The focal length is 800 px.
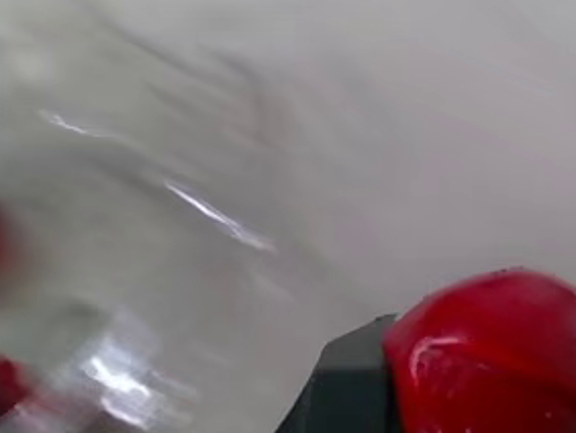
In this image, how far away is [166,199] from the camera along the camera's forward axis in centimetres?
31.3

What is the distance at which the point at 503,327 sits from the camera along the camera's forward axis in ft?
0.230

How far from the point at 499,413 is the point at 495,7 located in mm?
315

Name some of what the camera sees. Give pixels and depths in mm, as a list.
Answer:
- red cherry (507, 413): 66 mm

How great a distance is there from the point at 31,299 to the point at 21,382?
0.116 feet

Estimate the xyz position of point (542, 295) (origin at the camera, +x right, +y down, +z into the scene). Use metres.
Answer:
(0.024, 0.007, 0.074)

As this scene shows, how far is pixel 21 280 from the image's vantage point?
30.3 centimetres

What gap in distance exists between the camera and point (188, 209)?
12.15 inches

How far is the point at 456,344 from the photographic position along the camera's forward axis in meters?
0.070

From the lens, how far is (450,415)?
2.67 inches

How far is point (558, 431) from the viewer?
6.5cm

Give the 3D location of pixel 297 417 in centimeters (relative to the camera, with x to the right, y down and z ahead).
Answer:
(0.1, 1.8, 7.2)

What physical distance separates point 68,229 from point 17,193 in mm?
28

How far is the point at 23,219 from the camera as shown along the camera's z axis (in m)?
0.318

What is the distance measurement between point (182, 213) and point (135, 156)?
0.035 m
